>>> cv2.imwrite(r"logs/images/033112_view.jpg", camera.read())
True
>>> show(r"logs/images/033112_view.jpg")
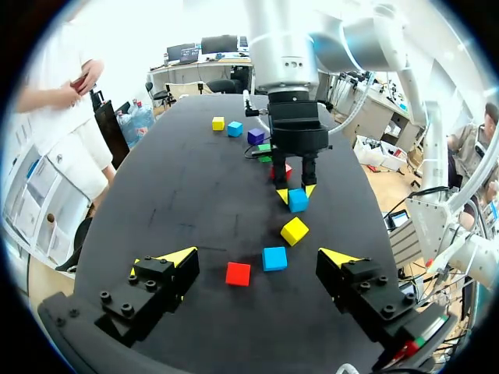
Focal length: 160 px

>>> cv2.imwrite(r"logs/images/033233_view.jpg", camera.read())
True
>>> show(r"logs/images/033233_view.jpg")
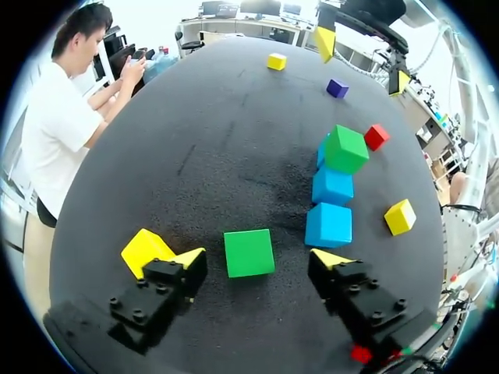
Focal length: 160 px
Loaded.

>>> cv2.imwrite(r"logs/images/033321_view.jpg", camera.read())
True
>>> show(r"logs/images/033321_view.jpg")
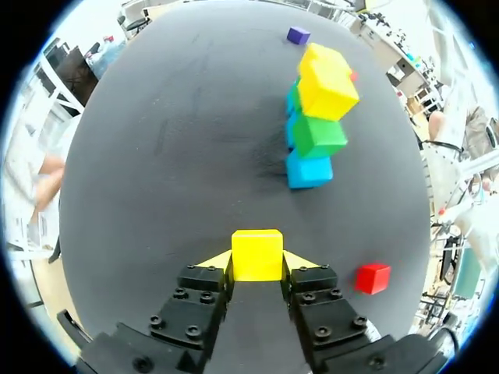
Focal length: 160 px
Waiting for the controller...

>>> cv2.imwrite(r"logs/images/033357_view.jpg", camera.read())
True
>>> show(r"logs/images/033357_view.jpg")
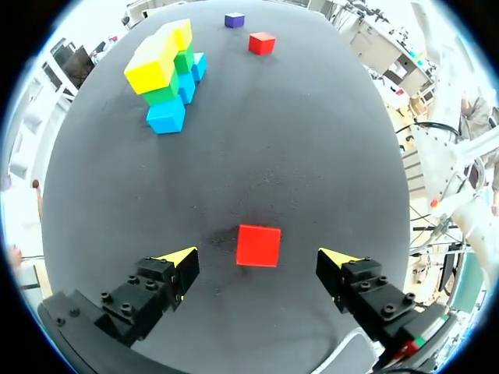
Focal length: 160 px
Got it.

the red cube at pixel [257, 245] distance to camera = 12 cm.
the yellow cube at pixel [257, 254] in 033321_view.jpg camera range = 10 cm.
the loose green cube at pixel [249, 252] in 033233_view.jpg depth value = 10 cm.
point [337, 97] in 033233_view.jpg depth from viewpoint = 26 cm.
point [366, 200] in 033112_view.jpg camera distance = 33 cm.
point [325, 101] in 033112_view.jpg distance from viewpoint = 243 cm.
